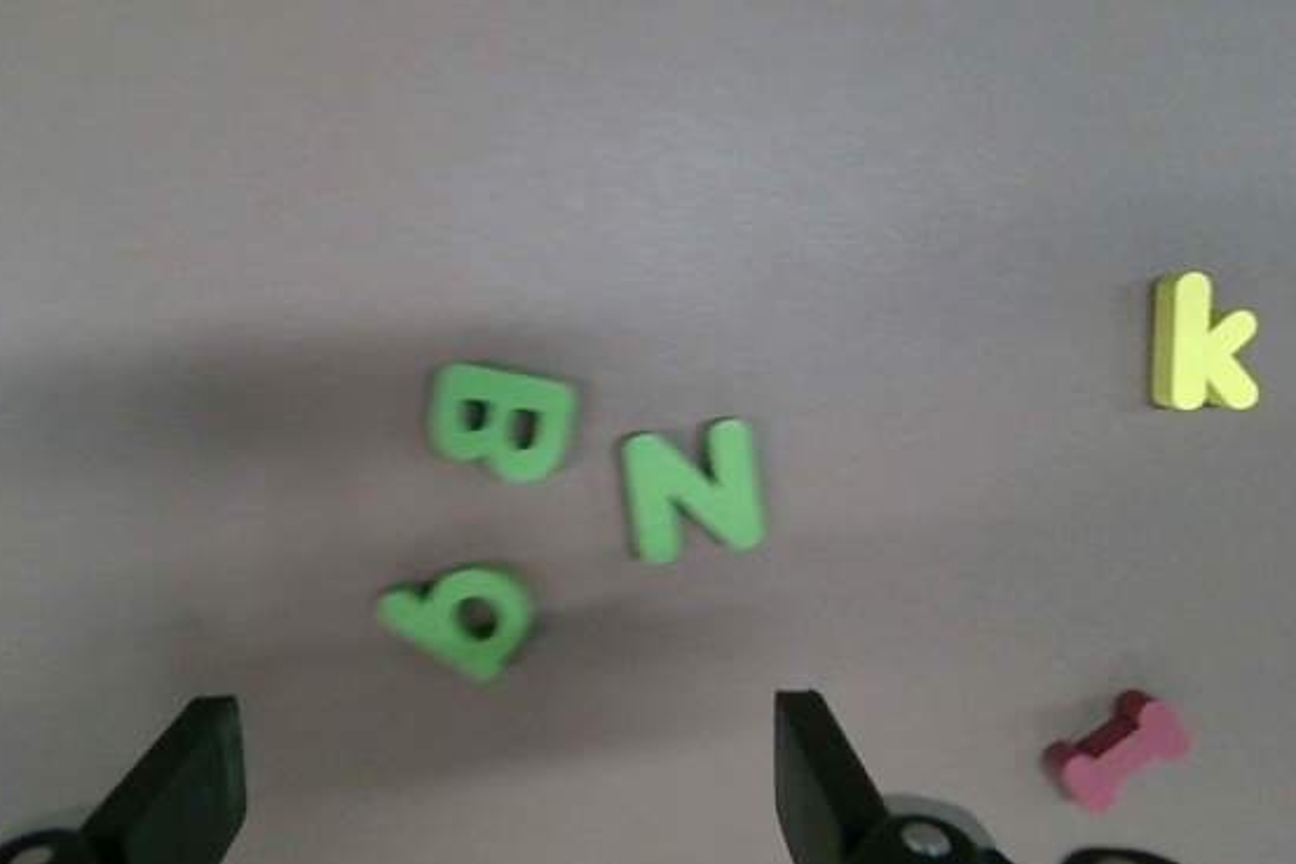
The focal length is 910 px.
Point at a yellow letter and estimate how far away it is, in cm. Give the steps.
Position in the image: (1198, 343)
Edges: (1204, 272), (1204, 406)
Apparent size = 406 − 272 = 134 px
Real size ≈ 3.3 cm
Depth = focal length × real size / apparent size = 910 × 3.3 / 134 = 22.4 cm
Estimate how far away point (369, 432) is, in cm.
21.7
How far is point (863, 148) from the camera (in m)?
0.218
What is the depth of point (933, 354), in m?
0.223
